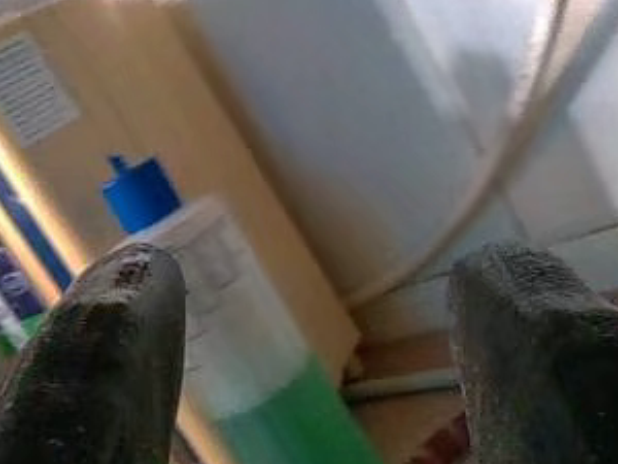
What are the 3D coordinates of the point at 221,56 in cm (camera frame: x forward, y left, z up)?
(51.0, 5.5, 10.8)

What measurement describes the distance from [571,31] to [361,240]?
179 mm

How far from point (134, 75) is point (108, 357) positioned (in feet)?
1.274

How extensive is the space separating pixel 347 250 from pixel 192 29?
0.552ft

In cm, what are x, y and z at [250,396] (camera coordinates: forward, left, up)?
(36.0, 2.6, -7.2)

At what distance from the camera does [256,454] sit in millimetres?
369

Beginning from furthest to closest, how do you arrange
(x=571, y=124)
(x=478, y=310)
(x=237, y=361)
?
(x=571, y=124) > (x=237, y=361) > (x=478, y=310)

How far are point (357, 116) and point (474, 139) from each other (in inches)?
2.77

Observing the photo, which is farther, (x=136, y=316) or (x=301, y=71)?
(x=301, y=71)

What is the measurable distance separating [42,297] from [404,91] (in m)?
0.223

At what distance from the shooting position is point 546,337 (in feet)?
0.247

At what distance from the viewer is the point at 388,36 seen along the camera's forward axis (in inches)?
17.64

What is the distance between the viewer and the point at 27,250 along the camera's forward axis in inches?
15.75

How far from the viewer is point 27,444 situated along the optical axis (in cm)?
6.1

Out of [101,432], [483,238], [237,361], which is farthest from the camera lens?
[483,238]

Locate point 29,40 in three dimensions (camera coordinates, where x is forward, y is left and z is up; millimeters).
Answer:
(394, 136, 93)

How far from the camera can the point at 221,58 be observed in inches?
20.11

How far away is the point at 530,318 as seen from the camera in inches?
3.11

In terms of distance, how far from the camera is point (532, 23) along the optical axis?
405 millimetres

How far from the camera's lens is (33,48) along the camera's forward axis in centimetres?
39.4

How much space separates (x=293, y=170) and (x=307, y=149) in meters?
0.019

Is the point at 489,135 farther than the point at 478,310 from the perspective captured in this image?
Yes

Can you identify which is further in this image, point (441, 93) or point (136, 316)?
point (441, 93)
